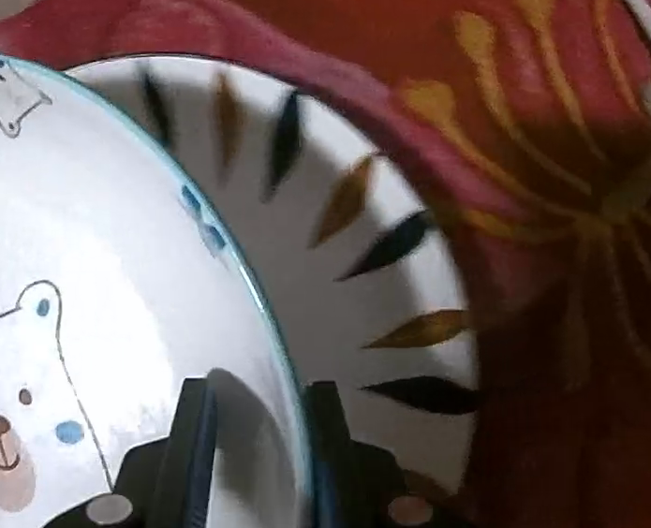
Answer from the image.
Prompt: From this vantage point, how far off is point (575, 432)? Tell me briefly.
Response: The depth of point (575, 432) is 6.5 inches.

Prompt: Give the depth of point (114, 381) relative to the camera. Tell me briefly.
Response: The z-distance from the camera to point (114, 381) is 5.1 inches.

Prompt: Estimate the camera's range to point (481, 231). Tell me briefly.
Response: Measured from the camera, point (481, 231) is 7.0 inches away.

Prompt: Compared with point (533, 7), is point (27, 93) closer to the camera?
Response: Yes

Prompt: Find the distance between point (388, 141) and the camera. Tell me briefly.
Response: Along the camera's viewing axis, point (388, 141) is 7.2 inches out.

